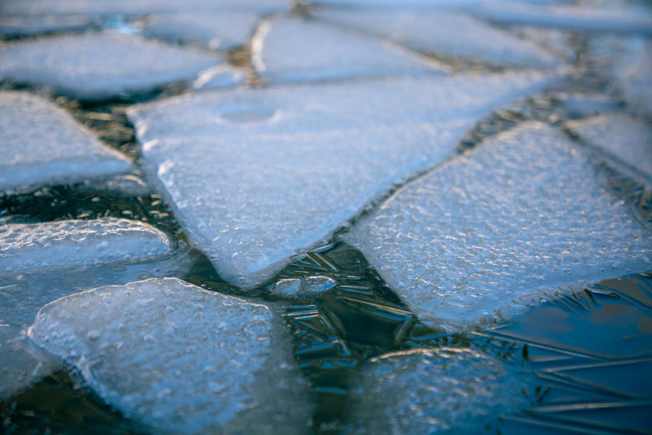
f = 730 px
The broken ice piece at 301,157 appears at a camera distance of 0.81 m.
